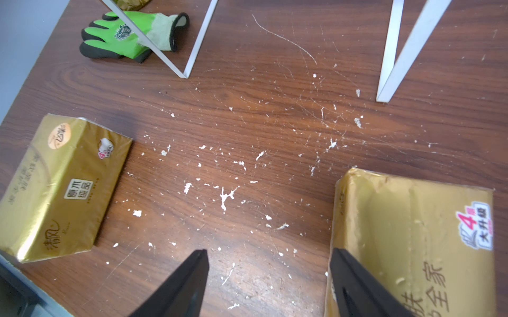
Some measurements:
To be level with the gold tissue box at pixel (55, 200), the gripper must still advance 0.104 m.
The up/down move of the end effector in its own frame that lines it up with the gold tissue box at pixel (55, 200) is 0.047 m down.
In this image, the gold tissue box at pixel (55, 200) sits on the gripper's left.
